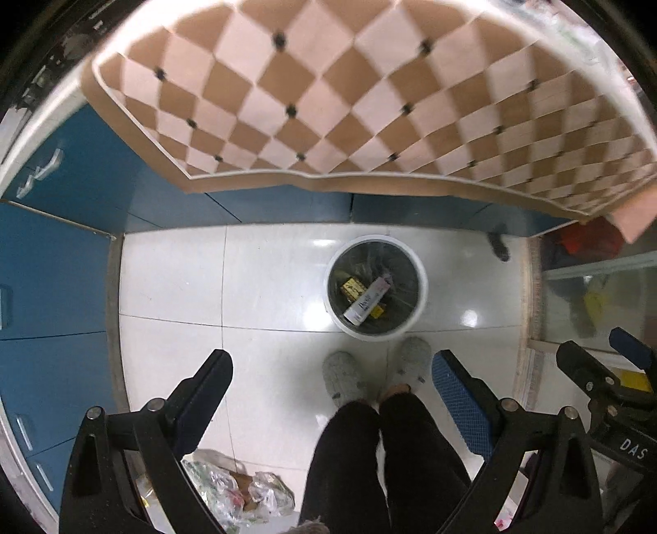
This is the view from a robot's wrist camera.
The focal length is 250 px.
[request] Which is at a greater distance from the camera, point (443, 425) or point (282, 187)?
[reply] point (443, 425)
[request] Point (488, 278): more than 40 centimetres from the lens or not? Answer yes or no.
[reply] Yes
[request] Please compute the straight-line distance between point (282, 187) and point (226, 415). In cm, please. Just the number.
[reply] 83.6
[request] Between point (298, 247) and point (488, 278), how far is it? In cm, please. Just the number.
[reply] 70.9
[request] Give an estimate of the distance between point (479, 230) and point (340, 364). In cm, please. Just the number.
[reply] 65.1
